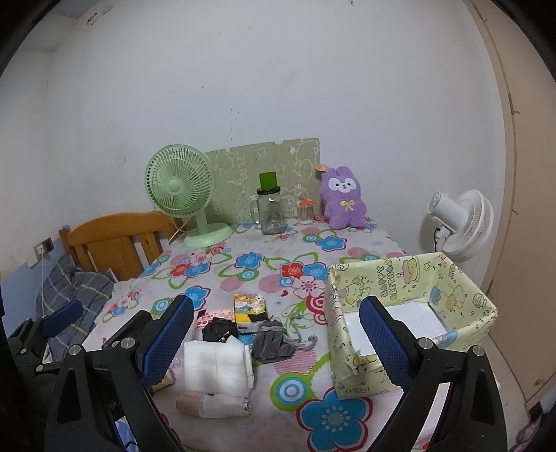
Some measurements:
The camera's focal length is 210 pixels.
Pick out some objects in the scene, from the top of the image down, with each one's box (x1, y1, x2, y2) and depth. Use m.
- green electric fan: [145, 145, 233, 248]; 0.515 m
- purple plush toy: [320, 167, 367, 229]; 0.637 m
- glass jar: [257, 187, 286, 235]; 0.646 m
- wooden headboard: [59, 211, 177, 281]; 0.834 m
- yellow small box: [325, 253, 497, 399]; 0.140 m
- yellow small box: [234, 294, 268, 324]; 0.327 m
- white folded cloth: [184, 336, 254, 398]; 0.212 m

